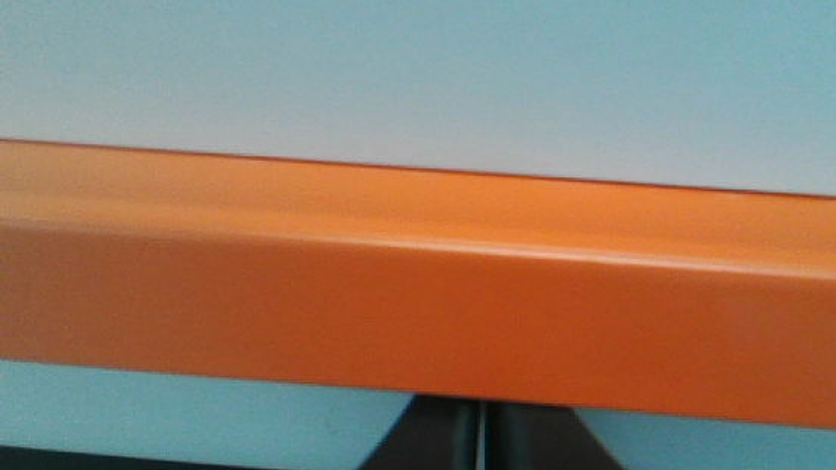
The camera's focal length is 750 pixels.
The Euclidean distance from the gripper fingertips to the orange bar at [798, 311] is 2 inches.
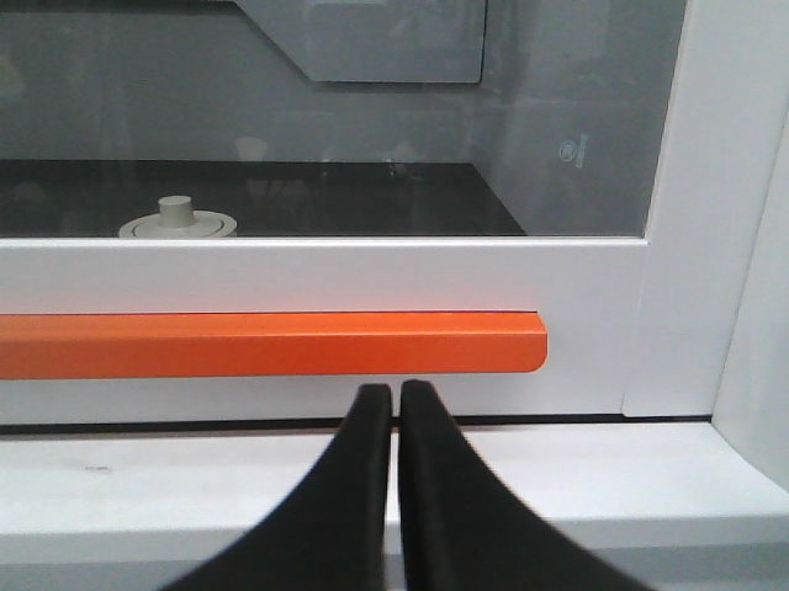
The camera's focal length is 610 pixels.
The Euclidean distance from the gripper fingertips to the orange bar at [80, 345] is 9 inches.
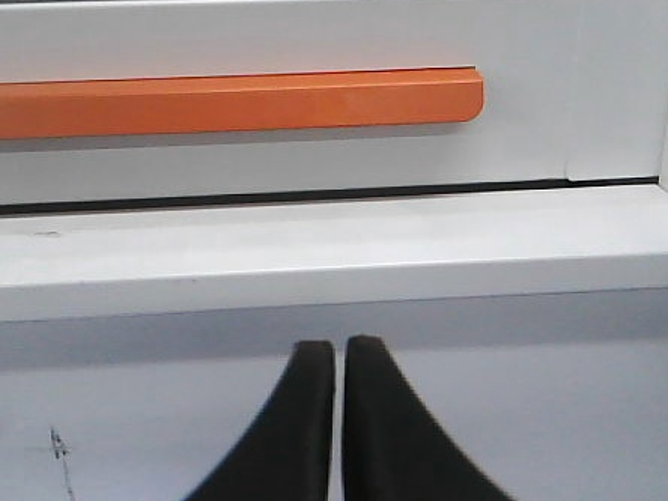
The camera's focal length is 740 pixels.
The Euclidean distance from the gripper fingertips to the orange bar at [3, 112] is 12 inches.
